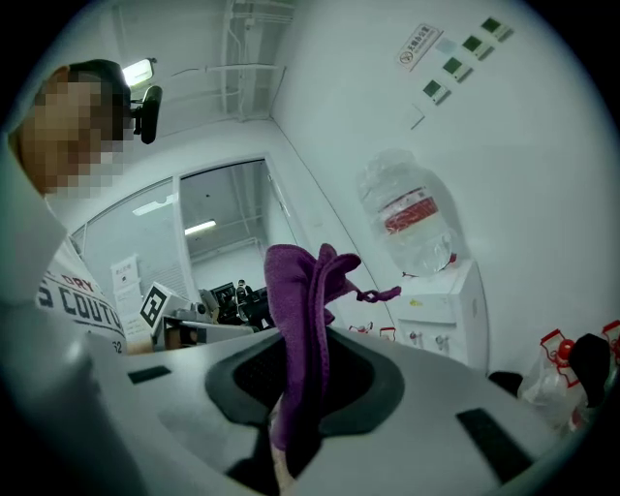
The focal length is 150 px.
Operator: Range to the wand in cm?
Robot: No wand in view, so I can't say.
